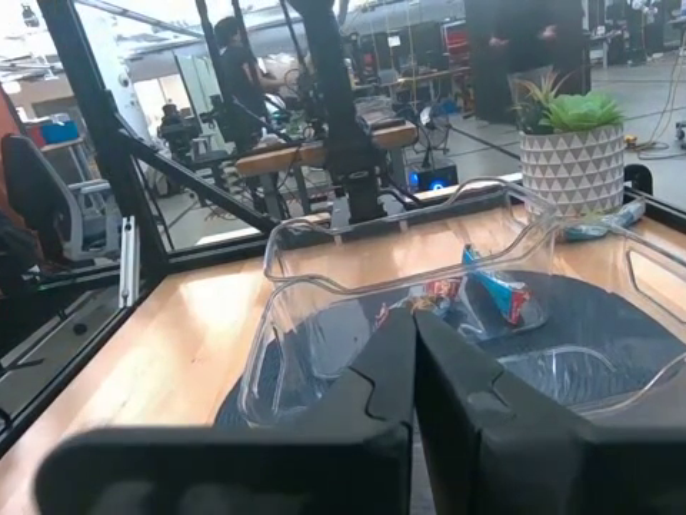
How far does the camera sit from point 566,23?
3606 millimetres

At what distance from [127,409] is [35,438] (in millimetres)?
82

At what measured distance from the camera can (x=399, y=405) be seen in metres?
0.06

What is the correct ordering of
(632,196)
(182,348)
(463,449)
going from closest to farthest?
(463,449) < (182,348) < (632,196)

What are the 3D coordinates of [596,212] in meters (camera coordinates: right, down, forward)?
(0.332, -0.059, 0.582)

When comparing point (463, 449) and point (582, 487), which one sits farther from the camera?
point (463, 449)

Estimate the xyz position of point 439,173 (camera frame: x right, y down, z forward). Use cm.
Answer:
(58.5, -50.5, 276.5)

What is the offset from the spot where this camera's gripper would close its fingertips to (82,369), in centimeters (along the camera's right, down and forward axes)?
(-31.1, 10.8, 43.1)

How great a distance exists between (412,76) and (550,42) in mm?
1169

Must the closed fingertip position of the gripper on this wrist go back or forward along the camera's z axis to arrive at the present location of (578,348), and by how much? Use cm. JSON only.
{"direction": "forward", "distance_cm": 26.1}

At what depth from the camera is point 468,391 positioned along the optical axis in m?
0.07

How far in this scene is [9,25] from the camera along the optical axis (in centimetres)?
301.5

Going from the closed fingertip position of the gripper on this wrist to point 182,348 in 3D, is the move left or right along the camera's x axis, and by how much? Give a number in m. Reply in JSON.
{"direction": "left", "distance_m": 0.197}

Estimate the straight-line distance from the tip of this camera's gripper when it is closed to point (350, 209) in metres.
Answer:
0.64

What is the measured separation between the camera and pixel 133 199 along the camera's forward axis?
2.360 ft

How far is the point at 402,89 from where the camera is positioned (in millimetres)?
4101

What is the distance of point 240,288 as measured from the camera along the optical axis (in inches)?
26.40

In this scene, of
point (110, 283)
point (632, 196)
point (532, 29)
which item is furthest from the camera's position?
point (532, 29)

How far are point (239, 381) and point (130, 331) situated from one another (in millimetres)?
247

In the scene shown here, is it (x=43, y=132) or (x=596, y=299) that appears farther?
(x=43, y=132)

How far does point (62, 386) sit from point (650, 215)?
72.6 centimetres

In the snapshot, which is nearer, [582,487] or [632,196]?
[582,487]

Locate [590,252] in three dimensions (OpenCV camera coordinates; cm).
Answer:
(29.3, -0.6, 52.7)

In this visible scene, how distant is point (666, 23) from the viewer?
3.78 m

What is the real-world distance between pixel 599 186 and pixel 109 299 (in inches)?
28.30

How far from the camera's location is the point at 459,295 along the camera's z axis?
17.84 inches

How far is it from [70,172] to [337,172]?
3142 mm
